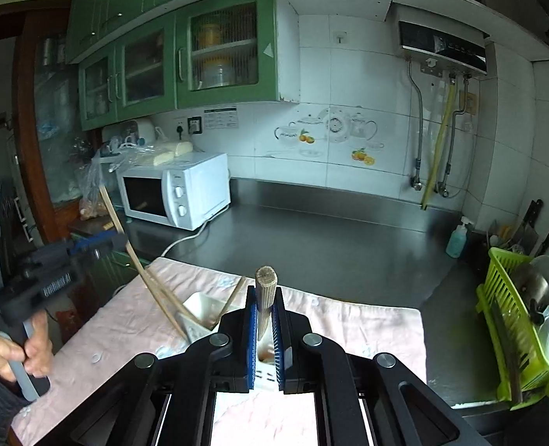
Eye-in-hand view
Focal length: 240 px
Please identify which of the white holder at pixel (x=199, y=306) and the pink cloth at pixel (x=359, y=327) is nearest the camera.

The white holder.

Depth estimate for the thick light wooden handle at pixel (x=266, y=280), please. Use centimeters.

10.1 centimeters.

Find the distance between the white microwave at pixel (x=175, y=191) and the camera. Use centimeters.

81.2 centimeters.

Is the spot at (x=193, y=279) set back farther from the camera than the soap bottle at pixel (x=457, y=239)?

No.

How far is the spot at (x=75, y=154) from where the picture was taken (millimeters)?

1010 millimeters.

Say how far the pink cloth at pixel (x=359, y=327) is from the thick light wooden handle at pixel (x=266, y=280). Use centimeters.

48.3 centimeters.

